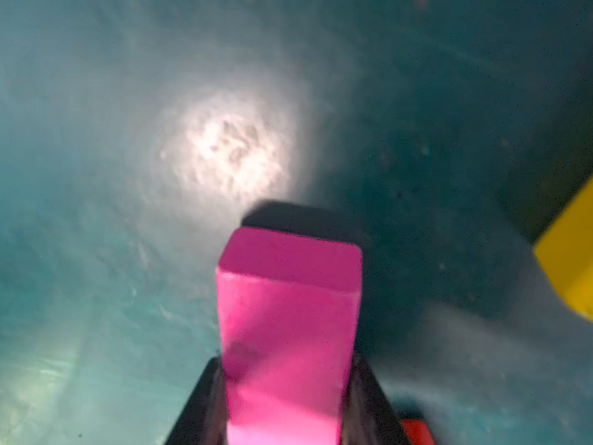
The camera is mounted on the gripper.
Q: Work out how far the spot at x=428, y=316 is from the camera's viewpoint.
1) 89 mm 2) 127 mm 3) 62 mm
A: 1)
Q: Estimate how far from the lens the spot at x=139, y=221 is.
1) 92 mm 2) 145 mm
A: 1)
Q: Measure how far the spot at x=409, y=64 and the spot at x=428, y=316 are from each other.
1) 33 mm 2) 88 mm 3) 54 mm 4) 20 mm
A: 3)
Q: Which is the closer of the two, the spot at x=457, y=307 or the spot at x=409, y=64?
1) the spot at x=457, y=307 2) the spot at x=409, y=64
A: 2)
